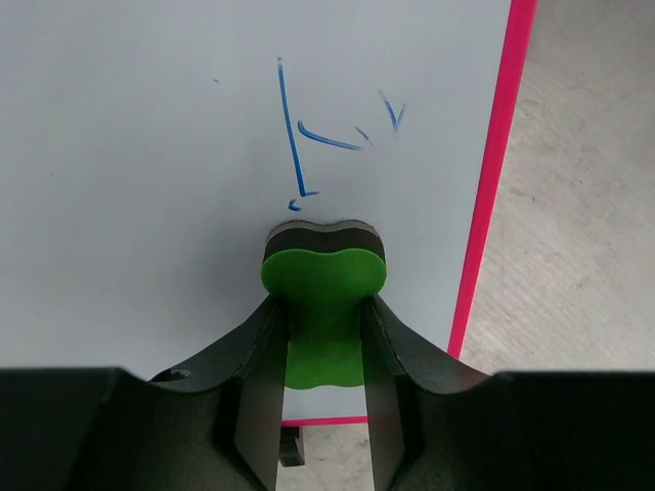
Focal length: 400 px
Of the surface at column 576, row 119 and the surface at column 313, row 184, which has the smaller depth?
The surface at column 313, row 184.
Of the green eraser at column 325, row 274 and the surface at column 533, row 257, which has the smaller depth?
The green eraser at column 325, row 274.
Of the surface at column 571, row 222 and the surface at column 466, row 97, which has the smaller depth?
The surface at column 466, row 97.
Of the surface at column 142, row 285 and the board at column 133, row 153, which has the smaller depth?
The board at column 133, row 153.
